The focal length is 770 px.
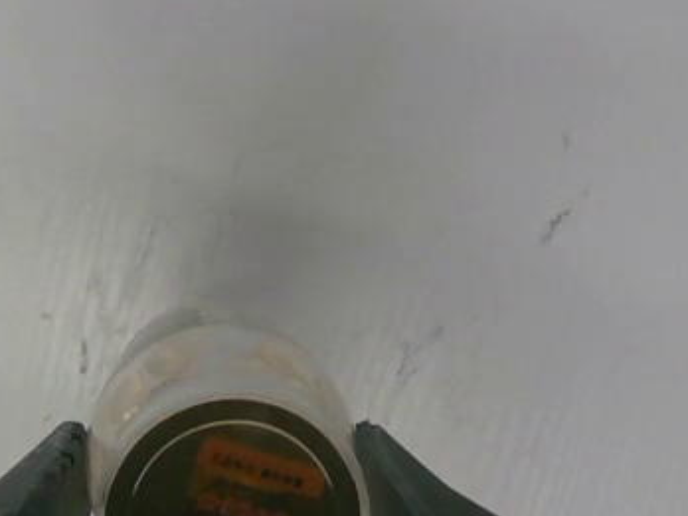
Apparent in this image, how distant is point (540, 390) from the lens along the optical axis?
24.8cm

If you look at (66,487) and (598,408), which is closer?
(66,487)

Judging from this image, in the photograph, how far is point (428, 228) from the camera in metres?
0.243

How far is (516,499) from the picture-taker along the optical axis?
0.248m

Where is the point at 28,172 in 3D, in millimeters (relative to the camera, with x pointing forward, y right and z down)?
(230, -97, -27)

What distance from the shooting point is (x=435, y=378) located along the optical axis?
244 millimetres

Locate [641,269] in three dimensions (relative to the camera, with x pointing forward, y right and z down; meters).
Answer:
(0.251, 0.090, 0.004)

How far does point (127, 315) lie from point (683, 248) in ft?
0.563

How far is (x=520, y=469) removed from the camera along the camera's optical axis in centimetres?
24.8

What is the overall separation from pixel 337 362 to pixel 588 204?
90 mm

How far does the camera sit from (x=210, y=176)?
0.236 m

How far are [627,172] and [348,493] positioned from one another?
0.162 meters

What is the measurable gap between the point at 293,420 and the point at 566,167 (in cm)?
15.4

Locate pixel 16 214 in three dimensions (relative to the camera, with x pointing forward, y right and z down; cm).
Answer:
(22.9, -10.1, -1.4)

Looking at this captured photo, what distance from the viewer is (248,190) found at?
23.7 cm

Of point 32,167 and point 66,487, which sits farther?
point 32,167

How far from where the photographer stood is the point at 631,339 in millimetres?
251

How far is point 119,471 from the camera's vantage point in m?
0.120

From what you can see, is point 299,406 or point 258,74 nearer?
point 299,406

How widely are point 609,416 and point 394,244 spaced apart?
3.44 inches

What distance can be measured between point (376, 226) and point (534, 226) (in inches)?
1.89

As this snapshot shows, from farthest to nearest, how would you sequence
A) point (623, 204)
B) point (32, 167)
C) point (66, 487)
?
point (623, 204) → point (32, 167) → point (66, 487)

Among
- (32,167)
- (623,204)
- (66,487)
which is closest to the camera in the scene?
(66,487)
